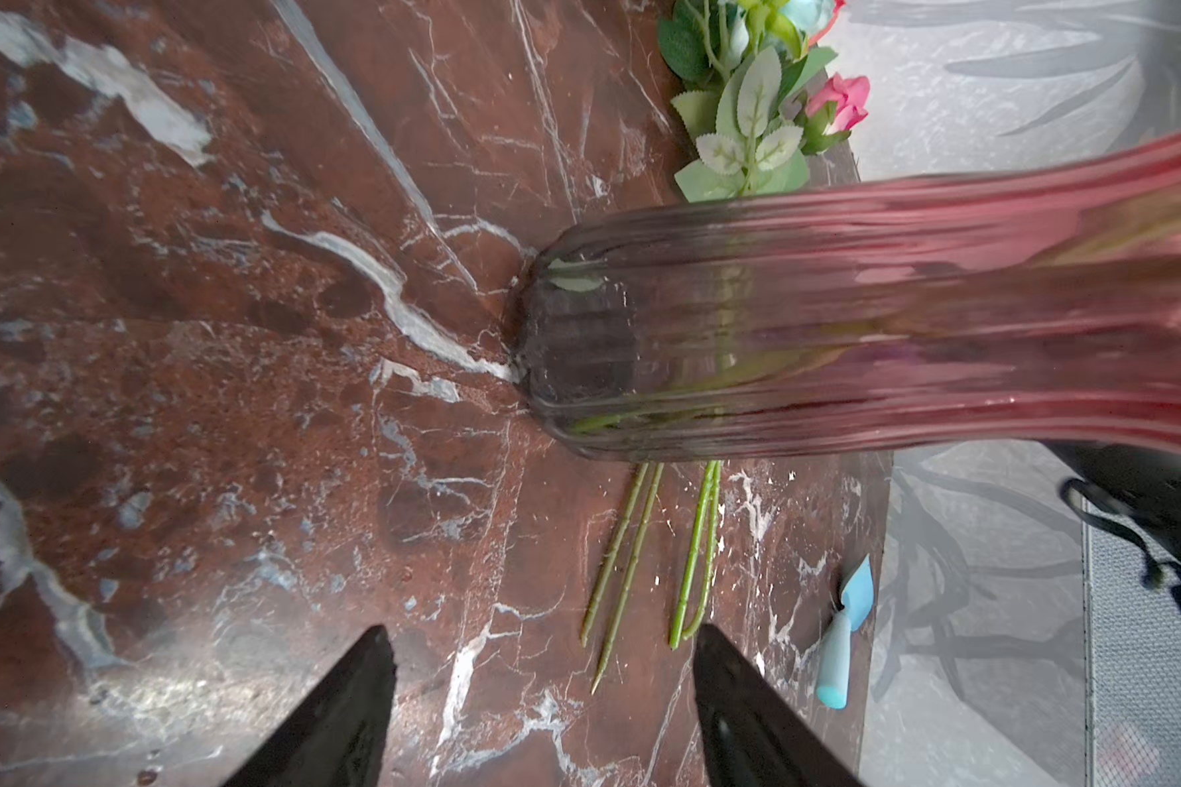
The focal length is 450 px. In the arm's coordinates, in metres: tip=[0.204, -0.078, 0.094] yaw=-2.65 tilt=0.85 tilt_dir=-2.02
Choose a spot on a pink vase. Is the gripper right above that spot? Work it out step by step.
Pink vase: pixel (918, 310)
Spot straight below the gripper: (370, 549)
Error right in the image: about 0.072 m
Error up in the image: about 0.068 m
Image right, in the arm's axes = (cos(yaw), sin(yaw)) = (cos(-2.65), sin(-2.65)) = (-0.882, -0.472)
Image up, in the arm's axes = (-sin(yaw), cos(yaw)) = (0.472, -0.882)
Move = error right * image right + error up * image up = 0.072 * (-0.882, -0.472) + 0.068 * (0.472, -0.882) = (-0.031, -0.094) m
Target = tip + move = (0.204, -0.078) + (-0.031, -0.094) = (0.173, -0.172) m
Length of the move = sqrt((-0.031)^2 + (-0.094)^2) = 0.099 m
Lined up (within 0.02 m)? 0.099 >= 0.02, so no
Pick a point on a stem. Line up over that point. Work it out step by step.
Stem: pixel (613, 631)
Spot straight below the gripper: (370, 549)
Error right in the image: about 0.131 m
Error up in the image: about -0.071 m
Image right, in the arm's axes = (cos(yaw), sin(yaw)) = (cos(-2.65), sin(-2.65)) = (-0.882, -0.472)
Image up, in the arm's axes = (-sin(yaw), cos(yaw)) = (0.472, -0.882)
Move = error right * image right + error up * image up = 0.131 * (-0.882, -0.472) + (-0.071) * (0.472, -0.882) = (-0.149, 0.001) m
Target = tip + move = (0.204, -0.078) + (-0.149, 0.001) = (0.055, -0.077) m
Length of the move = sqrt((-0.149)^2 + 0.001^2) = 0.149 m
Already lined up (within 0.02 m)? 0.149 >= 0.02, so no
